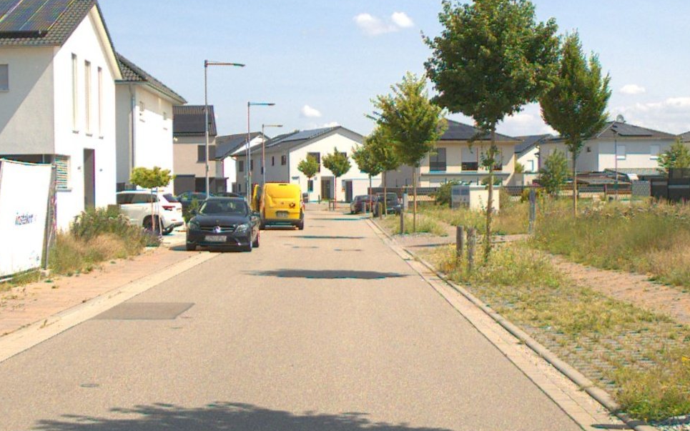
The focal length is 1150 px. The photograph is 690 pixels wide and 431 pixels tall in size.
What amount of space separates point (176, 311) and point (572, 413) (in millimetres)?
7968

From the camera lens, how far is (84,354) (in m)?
11.1

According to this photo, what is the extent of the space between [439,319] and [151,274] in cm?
880

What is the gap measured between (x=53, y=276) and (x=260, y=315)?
732 cm

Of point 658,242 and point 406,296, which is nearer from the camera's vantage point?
point 406,296

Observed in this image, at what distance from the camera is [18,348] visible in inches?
457

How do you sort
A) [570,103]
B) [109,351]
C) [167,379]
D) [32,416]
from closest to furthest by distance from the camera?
[32,416]
[167,379]
[109,351]
[570,103]

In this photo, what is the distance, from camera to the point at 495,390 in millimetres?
9265

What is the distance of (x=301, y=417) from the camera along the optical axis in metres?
8.08

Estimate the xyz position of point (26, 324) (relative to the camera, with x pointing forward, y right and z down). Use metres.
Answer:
(13.53, -3.73, 1.22)

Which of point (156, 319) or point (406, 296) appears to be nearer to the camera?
point (156, 319)

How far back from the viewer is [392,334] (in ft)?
42.5

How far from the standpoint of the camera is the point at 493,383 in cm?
958

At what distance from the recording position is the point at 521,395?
9052 mm

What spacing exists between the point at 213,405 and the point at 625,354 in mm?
4309

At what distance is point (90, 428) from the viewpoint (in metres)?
7.61

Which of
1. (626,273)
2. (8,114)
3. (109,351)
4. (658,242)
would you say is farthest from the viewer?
(8,114)

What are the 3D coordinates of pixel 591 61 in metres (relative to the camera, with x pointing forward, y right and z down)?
(35.62, 7.62, -4.55)

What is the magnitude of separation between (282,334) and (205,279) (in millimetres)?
8700

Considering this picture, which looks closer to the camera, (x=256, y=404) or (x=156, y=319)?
(x=256, y=404)

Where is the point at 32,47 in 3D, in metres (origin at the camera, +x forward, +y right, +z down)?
(32.66, -8.88, -4.55)

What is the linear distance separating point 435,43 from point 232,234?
1066cm

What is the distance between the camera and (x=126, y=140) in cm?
4762
